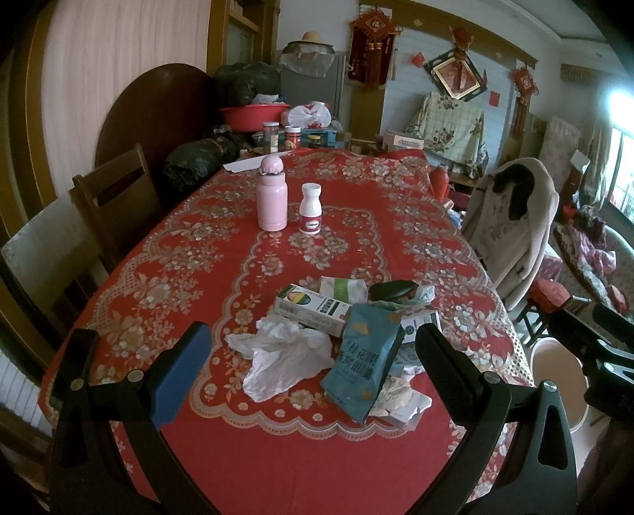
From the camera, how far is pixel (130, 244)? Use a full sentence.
The depth of pixel (130, 244) is 75.6 cm.

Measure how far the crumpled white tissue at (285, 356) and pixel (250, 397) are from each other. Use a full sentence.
The straight-line distance between the crumpled white tissue at (285, 356) and pixel (250, 397) is 7.2 cm.

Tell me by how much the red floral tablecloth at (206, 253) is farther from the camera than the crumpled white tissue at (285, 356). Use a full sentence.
The camera's distance to the red floral tablecloth at (206, 253) is greater than its distance to the crumpled white tissue at (285, 356) by 17.4 cm.

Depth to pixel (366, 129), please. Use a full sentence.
The estimated depth of pixel (366, 129) from the camera is 253.2 cm.

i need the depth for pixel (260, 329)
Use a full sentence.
Pixel (260, 329) sits 31.5 cm from the camera.

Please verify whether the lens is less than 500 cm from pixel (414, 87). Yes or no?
Yes.

